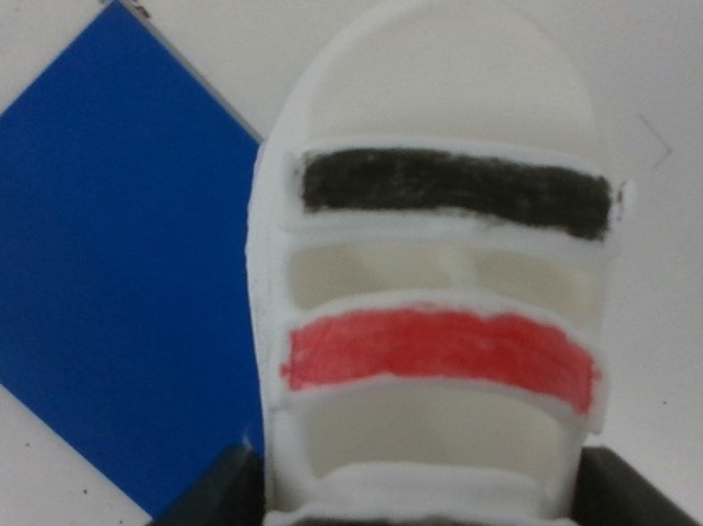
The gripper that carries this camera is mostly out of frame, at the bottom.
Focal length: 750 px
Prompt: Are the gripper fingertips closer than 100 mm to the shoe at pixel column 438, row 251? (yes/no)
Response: Yes.

